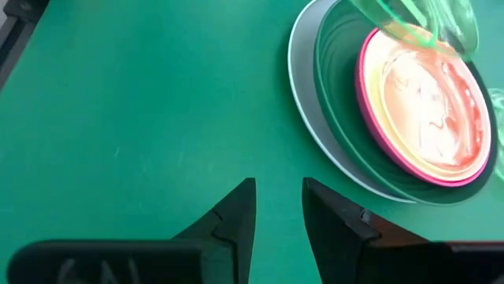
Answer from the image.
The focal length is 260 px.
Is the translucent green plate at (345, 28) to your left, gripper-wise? Nope.
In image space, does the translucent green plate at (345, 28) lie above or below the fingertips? Above.
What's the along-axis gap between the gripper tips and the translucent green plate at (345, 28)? 22.7 centimeters.
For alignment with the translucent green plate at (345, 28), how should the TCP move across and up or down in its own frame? Right by 9.4 centimeters and up by 7.5 centimeters.
